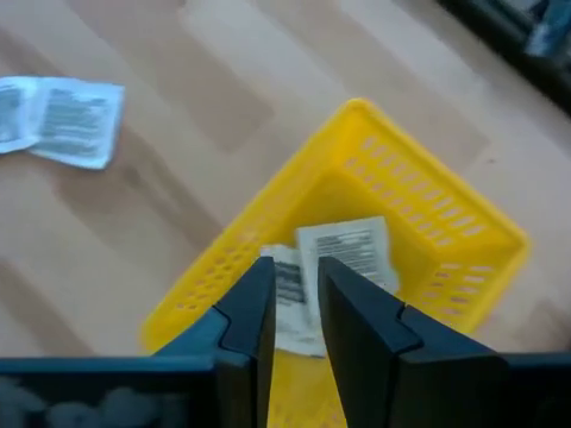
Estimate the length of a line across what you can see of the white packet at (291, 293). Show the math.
True size ≈ 5.8 cm
Endpoints: (284, 246), (301, 353)
Apparent size = √((301 − 284)² + (353 − 246)²) = 108 px
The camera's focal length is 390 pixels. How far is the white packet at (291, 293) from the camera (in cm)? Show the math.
Depth = focal length × true size ÷ apparent size = 390 × 5.8 ÷ 108 = 20.9 cm
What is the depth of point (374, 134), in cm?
19.7
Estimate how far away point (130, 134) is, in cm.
23.9
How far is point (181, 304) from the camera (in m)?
0.18
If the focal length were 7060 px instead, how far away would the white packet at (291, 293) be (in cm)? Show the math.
Depth = focal length × true size ÷ apparent size = 7060 × 5.8 ÷ 108 = 379.1 cm
